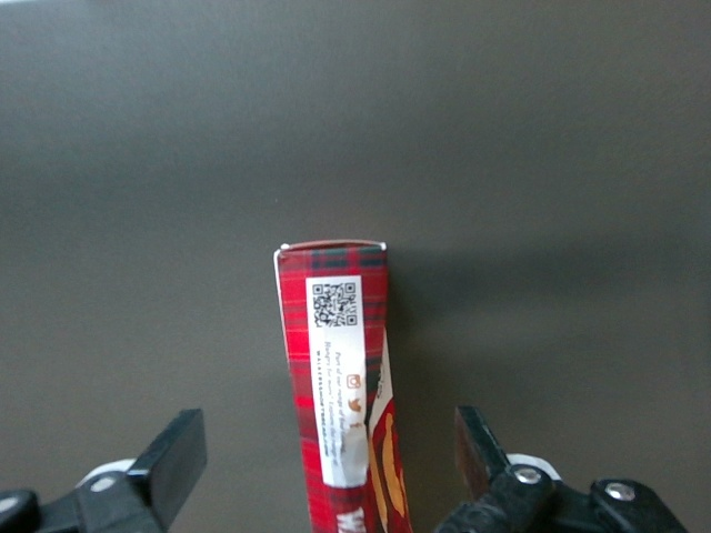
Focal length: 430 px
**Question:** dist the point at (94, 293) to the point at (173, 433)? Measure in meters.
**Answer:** 0.172 m

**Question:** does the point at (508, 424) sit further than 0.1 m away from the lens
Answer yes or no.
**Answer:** yes

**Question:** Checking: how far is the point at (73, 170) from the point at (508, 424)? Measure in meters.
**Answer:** 0.305 m

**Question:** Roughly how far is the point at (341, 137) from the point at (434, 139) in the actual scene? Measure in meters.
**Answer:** 0.056 m

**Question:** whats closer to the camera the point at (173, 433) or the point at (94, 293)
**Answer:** the point at (173, 433)

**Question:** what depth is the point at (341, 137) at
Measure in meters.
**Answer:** 0.256 m

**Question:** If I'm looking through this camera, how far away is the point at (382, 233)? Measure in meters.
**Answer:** 0.258 m

